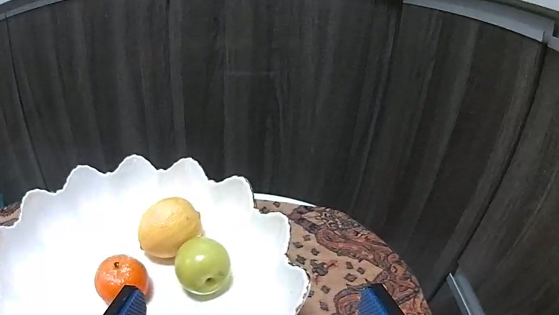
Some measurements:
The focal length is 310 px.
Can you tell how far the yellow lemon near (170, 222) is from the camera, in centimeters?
approx. 26.5 centimeters
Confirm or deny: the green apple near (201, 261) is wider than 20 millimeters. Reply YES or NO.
YES
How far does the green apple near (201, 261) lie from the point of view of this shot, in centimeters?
approx. 24.4 centimeters
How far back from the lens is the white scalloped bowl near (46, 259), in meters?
approx. 0.256 meters
